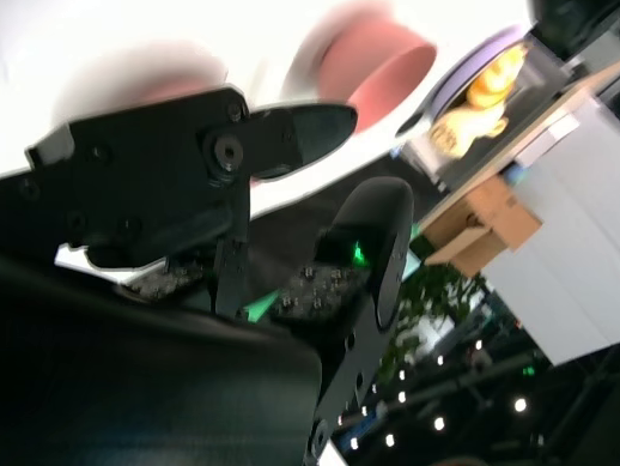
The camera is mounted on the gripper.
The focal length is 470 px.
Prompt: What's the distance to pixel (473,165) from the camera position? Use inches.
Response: ~68.4 in

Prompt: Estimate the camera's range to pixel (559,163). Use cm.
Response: ~197.0 cm

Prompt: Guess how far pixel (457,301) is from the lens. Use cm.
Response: ~420.5 cm

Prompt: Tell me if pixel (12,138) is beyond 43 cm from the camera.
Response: No

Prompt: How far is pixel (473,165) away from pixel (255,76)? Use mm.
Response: ~1511 mm

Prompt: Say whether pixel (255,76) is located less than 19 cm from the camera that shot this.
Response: No

